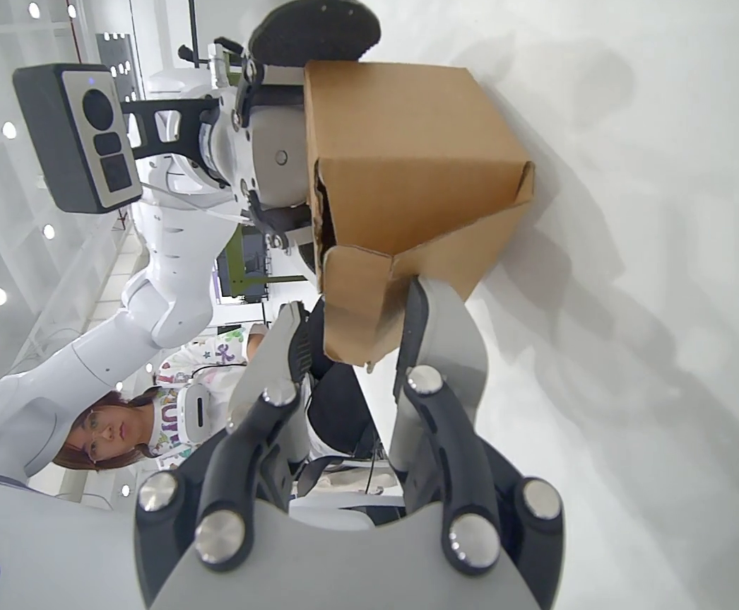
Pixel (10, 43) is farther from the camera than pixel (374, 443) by 307.7 centimetres.
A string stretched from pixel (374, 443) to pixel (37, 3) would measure 778.3 centimetres.
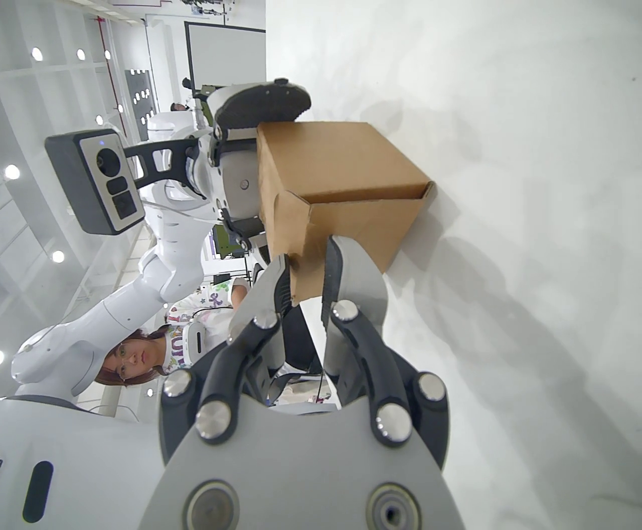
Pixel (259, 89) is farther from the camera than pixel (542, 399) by 4.2 centimetres.
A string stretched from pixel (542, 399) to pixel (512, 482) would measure 5.3 centimetres.
